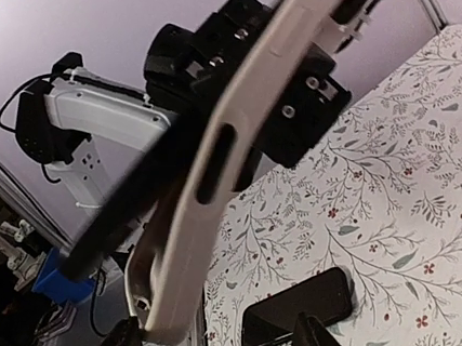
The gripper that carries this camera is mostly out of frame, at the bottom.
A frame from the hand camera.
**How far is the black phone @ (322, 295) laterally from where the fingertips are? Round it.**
right 0.13 m

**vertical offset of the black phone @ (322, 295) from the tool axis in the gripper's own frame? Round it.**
down 0.24 m

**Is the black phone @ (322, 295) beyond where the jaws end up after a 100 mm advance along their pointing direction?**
yep

